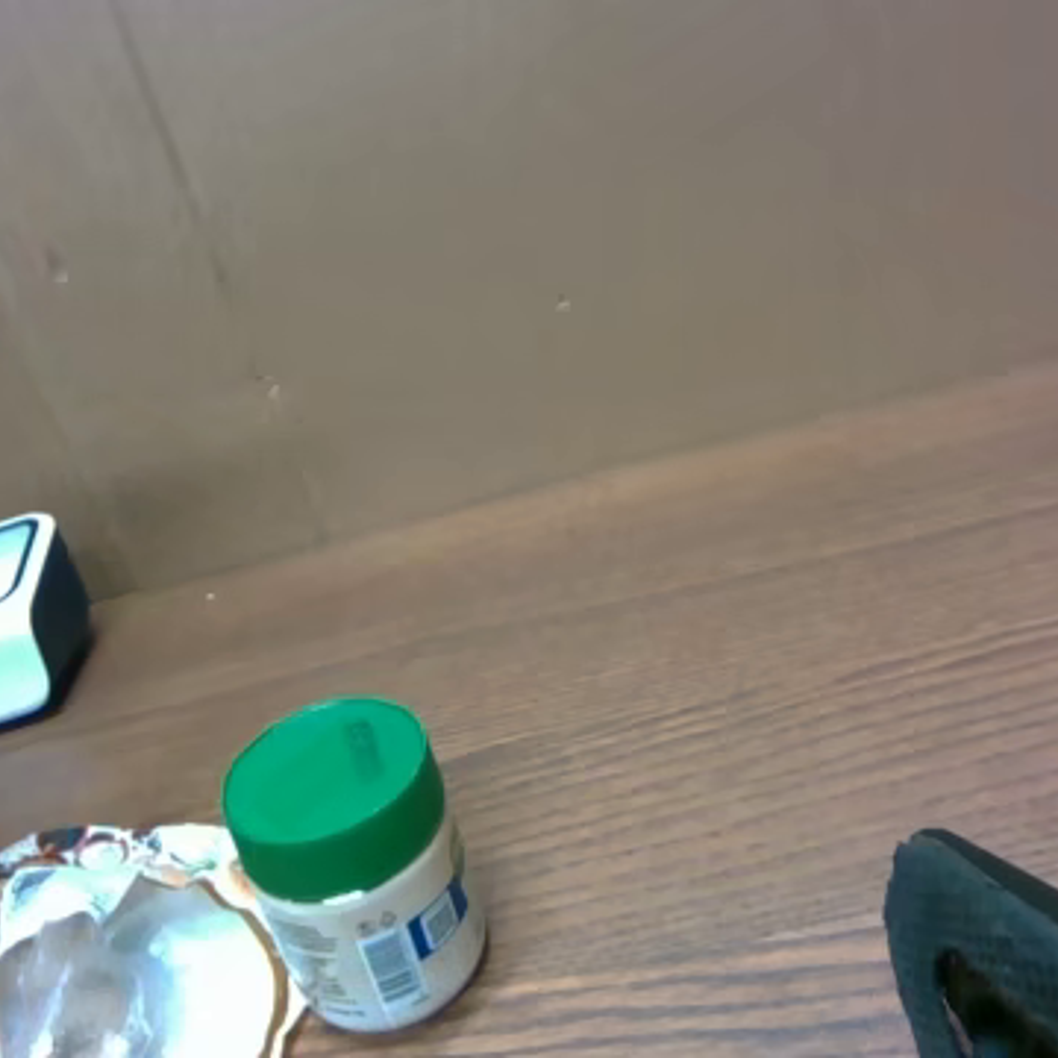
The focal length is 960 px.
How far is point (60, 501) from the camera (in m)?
0.67
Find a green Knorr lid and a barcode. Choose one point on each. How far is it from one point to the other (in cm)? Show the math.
Green Knorr lid: at (336, 783), depth ≈ 28.3 cm
Barcode: at (389, 956), depth ≈ 28.0 cm
Gap across the image ≈ 5.3 cm
Depth gap = 28.3 − 28.0 = 0.3 cm
Straight-line distance = √(gap across the image² + depth gap²) = √(5.3² + 0.3²) = 5.3 cm
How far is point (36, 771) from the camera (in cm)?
51.2
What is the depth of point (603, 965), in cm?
30.0
